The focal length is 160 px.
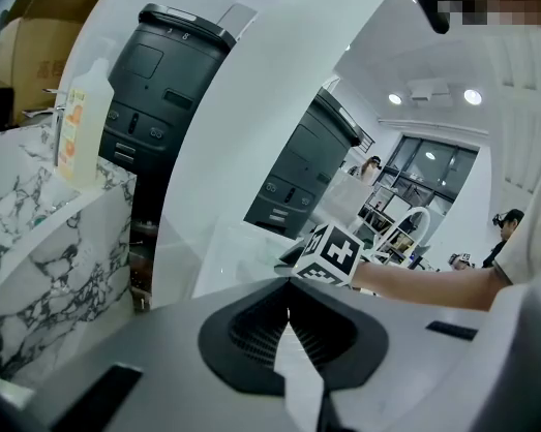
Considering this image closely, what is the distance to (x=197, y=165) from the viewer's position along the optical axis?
0.337 meters

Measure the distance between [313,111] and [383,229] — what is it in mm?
2868

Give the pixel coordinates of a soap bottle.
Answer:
[84,125]

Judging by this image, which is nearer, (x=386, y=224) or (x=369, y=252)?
(x=369, y=252)

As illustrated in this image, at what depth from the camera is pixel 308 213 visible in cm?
91.5

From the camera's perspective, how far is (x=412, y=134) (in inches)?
167.59

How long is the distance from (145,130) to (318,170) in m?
0.816

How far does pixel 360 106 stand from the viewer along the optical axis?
4.644m

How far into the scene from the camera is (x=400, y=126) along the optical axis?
172.75 inches

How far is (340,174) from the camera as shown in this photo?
149.8 centimetres

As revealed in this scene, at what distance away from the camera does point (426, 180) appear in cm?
363.6

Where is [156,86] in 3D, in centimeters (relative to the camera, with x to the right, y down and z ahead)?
(-46.4, -49.5, 42.2)

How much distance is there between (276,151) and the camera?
0.346 metres

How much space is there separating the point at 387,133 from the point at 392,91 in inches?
84.83

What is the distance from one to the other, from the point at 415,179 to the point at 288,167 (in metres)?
6.049

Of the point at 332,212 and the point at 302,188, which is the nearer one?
the point at 302,188

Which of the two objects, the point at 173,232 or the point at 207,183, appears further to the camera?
the point at 173,232

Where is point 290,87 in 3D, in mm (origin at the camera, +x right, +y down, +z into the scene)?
(38, -280, 272)
